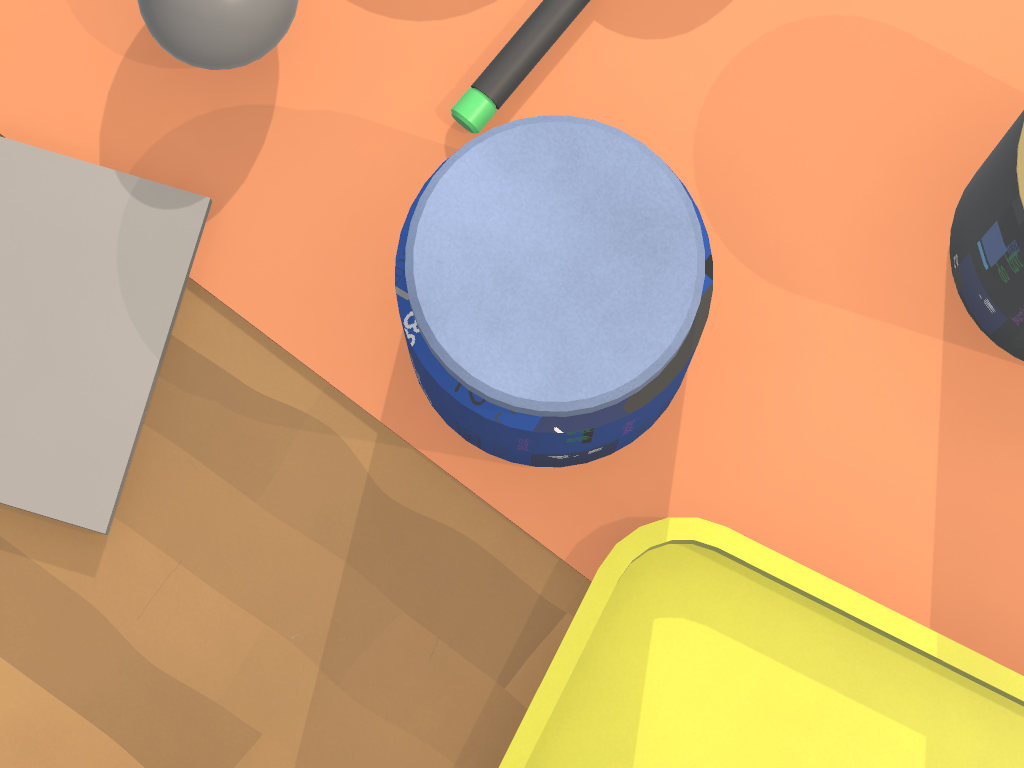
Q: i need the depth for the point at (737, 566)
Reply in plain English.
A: In camera coordinates, the point at (737, 566) has a depth of 32.6 inches.
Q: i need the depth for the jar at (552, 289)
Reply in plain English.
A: In camera coordinates, the jar at (552, 289) has a depth of 28.7 inches.
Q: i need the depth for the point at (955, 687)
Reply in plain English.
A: In camera coordinates, the point at (955, 687) has a depth of 32.4 inches.
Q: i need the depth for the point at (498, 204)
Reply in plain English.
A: In camera coordinates, the point at (498, 204) has a depth of 28.8 inches.
